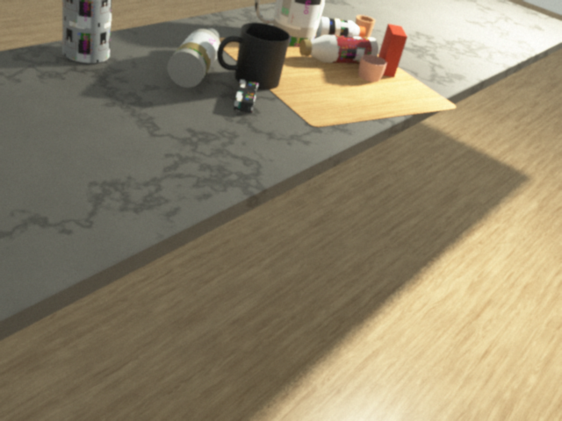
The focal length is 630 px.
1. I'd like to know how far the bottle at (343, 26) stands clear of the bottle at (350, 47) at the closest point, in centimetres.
4.9cm
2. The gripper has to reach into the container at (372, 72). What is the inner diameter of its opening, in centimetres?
4.6cm
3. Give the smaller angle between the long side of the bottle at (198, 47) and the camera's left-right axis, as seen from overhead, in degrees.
81°
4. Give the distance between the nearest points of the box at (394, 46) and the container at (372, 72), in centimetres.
0.8cm
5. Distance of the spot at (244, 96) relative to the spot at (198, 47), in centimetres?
11.1cm
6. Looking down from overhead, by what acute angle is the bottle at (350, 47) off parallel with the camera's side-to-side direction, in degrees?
20°
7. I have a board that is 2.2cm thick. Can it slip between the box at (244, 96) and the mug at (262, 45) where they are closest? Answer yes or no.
no
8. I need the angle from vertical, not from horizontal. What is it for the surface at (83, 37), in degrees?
0°
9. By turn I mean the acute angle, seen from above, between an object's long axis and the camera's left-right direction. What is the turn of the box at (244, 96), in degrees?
87°
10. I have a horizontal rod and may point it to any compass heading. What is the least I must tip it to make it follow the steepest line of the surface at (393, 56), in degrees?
90°
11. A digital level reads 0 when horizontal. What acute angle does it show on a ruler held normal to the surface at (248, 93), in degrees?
90°
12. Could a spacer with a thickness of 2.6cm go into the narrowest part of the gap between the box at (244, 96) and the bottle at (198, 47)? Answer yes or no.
yes
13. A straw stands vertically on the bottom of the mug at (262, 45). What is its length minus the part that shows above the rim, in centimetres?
8.1cm
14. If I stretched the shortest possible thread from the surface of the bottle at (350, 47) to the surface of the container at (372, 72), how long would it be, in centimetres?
1.5cm
